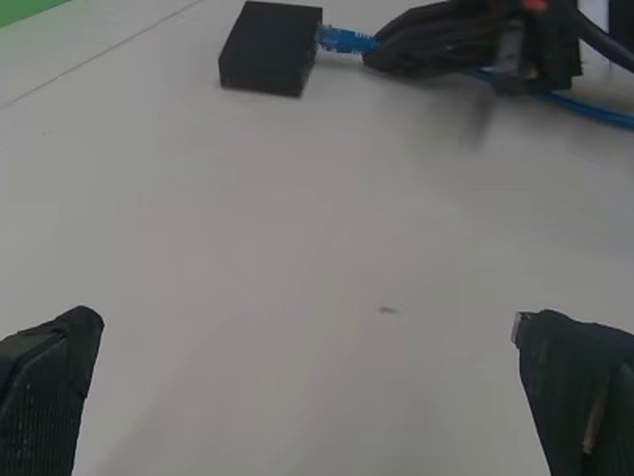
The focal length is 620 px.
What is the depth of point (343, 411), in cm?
18.3
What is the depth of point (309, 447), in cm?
17.5
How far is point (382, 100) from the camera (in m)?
0.312
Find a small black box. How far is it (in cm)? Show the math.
Location: (270, 49)
Edge pixels: (228, 41), (313, 53)
Apparent size = sqrt((313 - 228)**2 + (53 - 41)**2) = 86 px
Real size ~ 4.6 cm
Distance = focal length * real size / apparent size = 620 * 4.6 / 86 = 33.2 cm
